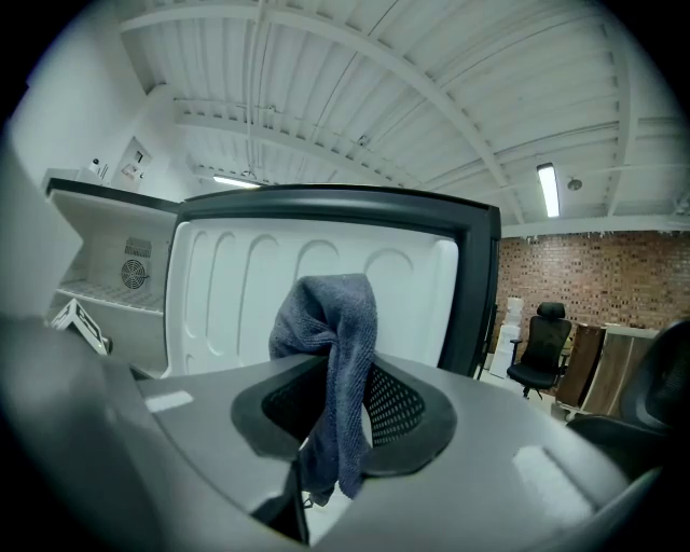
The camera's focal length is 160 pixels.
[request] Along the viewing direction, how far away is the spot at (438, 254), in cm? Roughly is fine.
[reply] 11
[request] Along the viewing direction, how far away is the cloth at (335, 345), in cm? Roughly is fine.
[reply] 9
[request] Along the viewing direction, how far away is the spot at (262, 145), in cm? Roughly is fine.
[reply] 192
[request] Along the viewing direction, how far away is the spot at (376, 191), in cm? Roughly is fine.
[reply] 12
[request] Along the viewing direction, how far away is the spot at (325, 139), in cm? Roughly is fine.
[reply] 180
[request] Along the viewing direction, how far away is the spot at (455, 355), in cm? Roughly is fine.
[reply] 10
